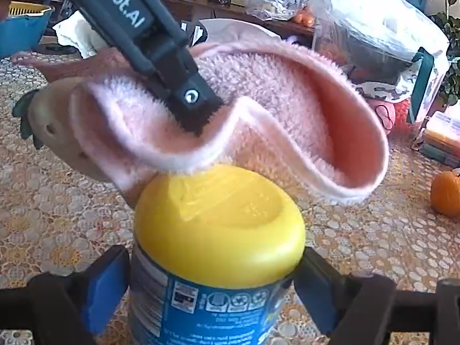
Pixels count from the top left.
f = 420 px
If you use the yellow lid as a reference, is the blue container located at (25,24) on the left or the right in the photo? left
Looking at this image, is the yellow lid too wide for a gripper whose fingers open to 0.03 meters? yep
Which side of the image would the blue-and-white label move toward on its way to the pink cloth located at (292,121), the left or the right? right
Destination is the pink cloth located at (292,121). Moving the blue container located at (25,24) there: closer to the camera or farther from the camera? closer
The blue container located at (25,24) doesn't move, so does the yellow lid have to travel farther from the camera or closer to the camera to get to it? farther
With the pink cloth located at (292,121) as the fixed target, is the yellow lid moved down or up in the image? up
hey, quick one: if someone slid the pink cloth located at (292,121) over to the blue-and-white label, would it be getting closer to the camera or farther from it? closer
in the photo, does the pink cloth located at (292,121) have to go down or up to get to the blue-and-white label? down
